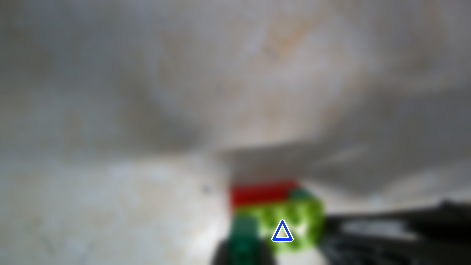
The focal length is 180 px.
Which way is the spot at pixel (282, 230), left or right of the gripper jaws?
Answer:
Right.
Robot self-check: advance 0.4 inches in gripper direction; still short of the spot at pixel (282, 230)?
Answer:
Yes.
